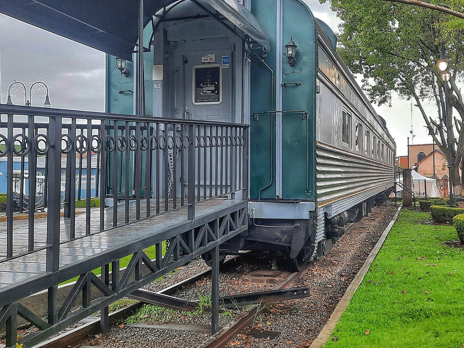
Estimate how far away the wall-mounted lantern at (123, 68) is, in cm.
600.0
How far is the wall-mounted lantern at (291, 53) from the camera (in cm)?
550.0
